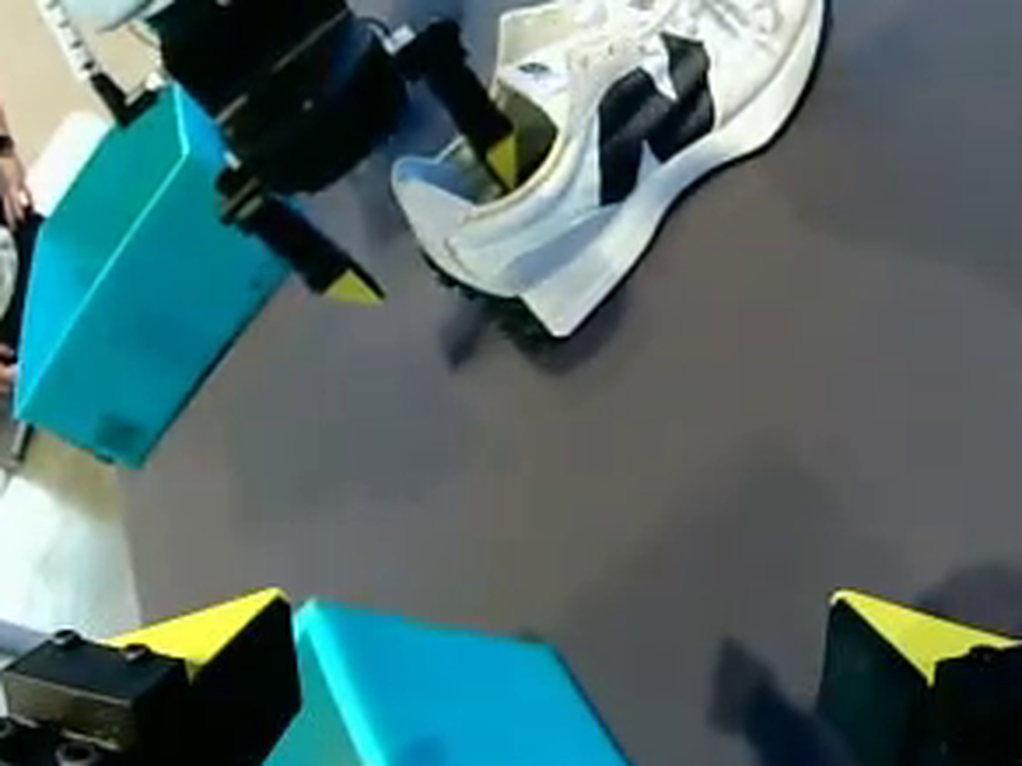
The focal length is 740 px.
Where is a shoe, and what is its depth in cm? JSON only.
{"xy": [635, 82], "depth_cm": 35.3}
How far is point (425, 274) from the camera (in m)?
0.504
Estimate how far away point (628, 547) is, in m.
0.334
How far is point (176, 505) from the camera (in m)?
0.565
